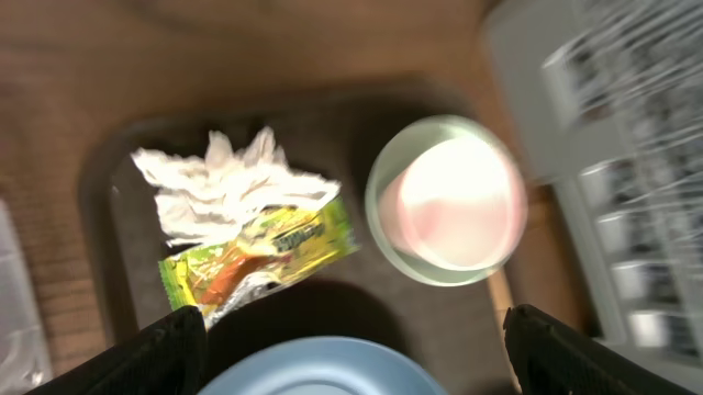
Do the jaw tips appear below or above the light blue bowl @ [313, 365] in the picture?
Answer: Above
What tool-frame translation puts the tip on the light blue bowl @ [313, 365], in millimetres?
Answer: Left 28 mm, down 144 mm and forward 102 mm
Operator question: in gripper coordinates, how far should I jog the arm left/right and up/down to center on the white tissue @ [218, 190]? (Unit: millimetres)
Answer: Left 88 mm and down 26 mm
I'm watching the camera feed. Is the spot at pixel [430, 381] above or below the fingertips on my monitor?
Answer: Below
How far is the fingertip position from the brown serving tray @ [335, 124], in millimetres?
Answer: Approx. 216 mm
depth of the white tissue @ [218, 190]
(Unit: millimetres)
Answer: Approx. 233 mm
